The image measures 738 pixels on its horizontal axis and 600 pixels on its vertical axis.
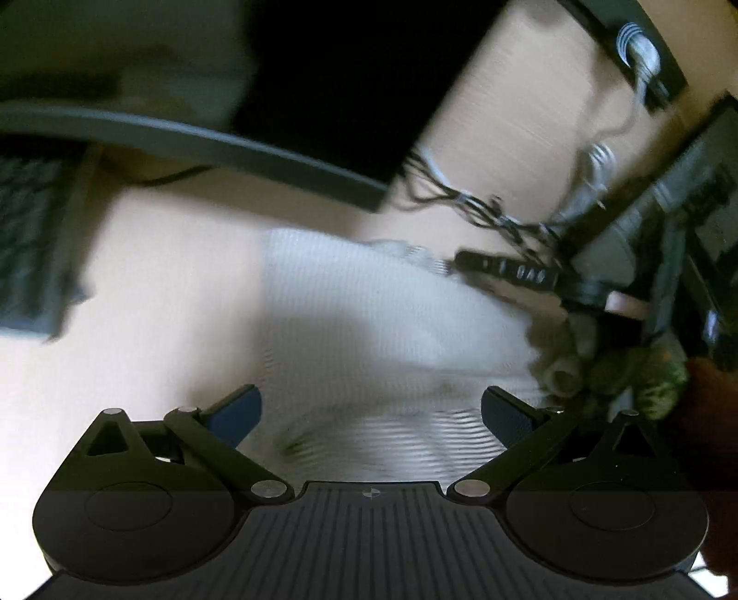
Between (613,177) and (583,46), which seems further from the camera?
(613,177)

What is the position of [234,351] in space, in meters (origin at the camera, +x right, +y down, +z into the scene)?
(-0.079, 0.029, 0.184)

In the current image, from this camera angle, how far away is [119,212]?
0.607 feet

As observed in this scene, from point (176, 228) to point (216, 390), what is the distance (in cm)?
11.6

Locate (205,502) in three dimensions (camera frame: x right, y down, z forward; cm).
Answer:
(-3.2, 3.8, 5.2)

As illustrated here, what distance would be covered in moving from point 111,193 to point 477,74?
35.4 centimetres

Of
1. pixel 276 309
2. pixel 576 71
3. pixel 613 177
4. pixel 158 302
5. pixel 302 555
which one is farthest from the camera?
pixel 613 177

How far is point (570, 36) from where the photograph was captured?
0.248 m

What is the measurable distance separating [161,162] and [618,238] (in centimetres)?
52.3

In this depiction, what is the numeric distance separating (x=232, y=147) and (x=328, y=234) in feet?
0.478

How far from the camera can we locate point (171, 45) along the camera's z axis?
0.088m

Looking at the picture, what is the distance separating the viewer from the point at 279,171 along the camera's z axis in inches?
5.80

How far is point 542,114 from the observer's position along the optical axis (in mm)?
338

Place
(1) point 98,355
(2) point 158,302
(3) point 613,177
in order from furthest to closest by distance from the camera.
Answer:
(3) point 613,177, (2) point 158,302, (1) point 98,355

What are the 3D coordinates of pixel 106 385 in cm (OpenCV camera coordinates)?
(-13.6, 4.3, 13.3)

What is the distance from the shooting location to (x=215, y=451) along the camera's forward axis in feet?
0.234

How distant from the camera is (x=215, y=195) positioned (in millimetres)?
237

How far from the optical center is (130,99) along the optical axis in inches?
3.88

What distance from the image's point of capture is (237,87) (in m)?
0.112

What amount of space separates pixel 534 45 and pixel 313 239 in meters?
0.315

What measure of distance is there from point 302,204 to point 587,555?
287mm

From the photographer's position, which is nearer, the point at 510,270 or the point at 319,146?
the point at 319,146

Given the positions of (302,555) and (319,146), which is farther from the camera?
(319,146)
